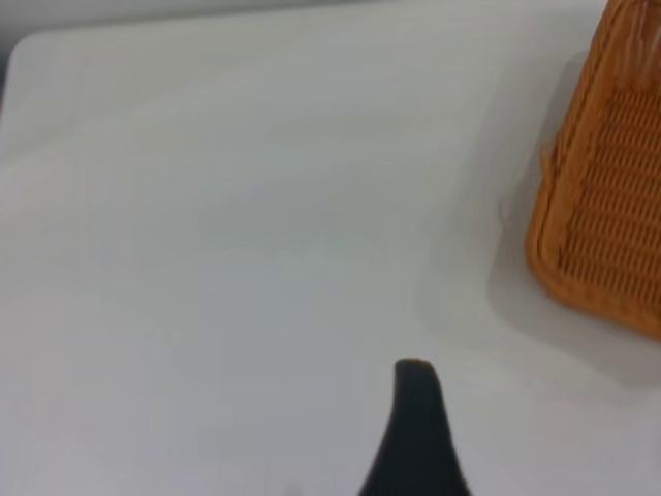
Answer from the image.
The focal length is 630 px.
| estimated depth of the surface at (318, 20) (cm) | 66.8 |
| less depth (the surface at (478, 117) vs the surface at (50, 440)) | surface at (50, 440) |
| the surface at (250, 287) distance from viewpoint (cm) | 55.3 |
| camera depth of the surface at (403, 176) (cm) | 59.2 |
| distance from camera to the surface at (404, 45) (cm) | 65.2 |
| camera depth of the surface at (94, 394) (cm) | 52.0 |
